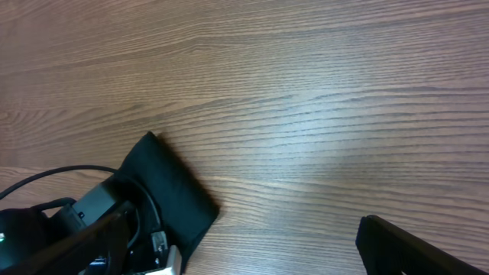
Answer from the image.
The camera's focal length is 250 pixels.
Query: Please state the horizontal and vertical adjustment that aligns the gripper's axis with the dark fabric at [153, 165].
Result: left 13.9 cm, down 13.0 cm
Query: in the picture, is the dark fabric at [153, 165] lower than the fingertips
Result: no
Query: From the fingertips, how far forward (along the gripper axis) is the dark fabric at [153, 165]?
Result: 26.0 cm
